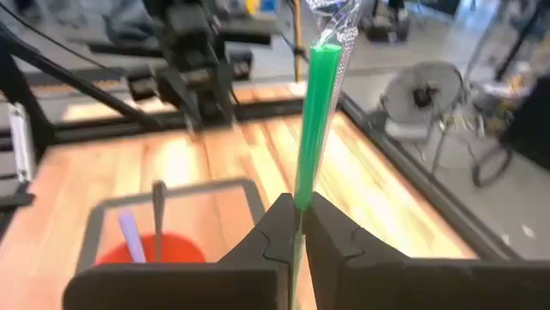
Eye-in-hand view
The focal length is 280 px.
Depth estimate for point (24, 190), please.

50.9 cm

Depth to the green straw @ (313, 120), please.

7.6 cm

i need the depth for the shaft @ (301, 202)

9.5 cm

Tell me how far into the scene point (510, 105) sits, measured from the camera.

226.0 cm

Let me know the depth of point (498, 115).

229.2 cm

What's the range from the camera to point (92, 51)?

97.5 cm

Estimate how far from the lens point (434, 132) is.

228.3 cm

